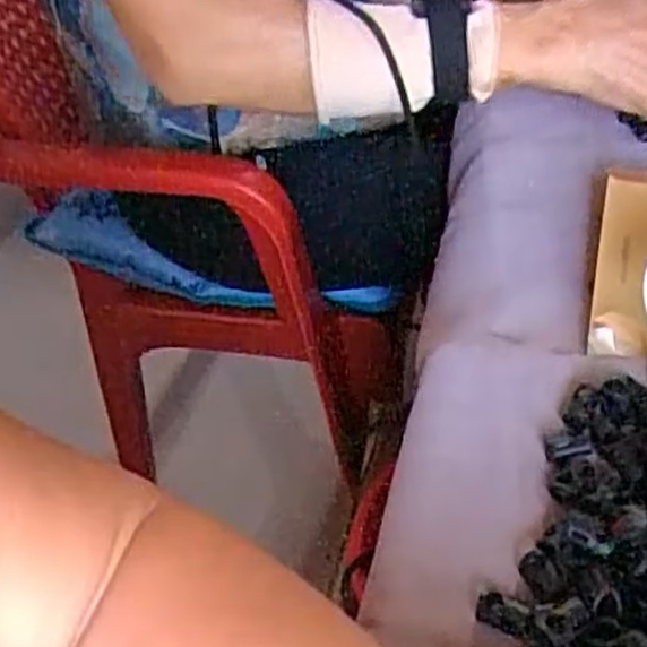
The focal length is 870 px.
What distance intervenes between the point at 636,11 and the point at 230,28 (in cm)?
23.5

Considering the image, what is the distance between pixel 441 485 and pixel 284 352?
0.451 m

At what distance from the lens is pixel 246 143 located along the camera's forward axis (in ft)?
2.235

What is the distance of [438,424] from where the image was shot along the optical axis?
0.376 metres

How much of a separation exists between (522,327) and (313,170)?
32.1cm

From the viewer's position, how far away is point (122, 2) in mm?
593

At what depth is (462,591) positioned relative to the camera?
1.042 feet

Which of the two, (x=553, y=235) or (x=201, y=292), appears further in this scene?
(x=201, y=292)

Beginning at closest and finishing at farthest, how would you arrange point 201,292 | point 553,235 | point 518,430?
point 518,430
point 553,235
point 201,292

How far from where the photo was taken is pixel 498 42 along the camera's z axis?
49.0 cm

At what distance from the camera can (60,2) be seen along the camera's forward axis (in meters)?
0.650

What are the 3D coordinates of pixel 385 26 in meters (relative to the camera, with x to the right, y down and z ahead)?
(0.037, -0.168, 0.507)

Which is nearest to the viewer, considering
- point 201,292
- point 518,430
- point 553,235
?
point 518,430

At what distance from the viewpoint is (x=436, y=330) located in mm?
442

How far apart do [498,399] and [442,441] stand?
0.036m

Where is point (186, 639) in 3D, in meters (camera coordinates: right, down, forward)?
(-0.040, 0.094, 0.259)

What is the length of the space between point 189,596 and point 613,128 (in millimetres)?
434

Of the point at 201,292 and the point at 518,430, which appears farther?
the point at 201,292

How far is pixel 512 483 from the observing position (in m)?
0.349

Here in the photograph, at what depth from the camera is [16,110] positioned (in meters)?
0.720

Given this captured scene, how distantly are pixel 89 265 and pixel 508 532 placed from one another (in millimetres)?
593

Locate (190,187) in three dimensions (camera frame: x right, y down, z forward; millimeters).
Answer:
(-88, -91, 618)
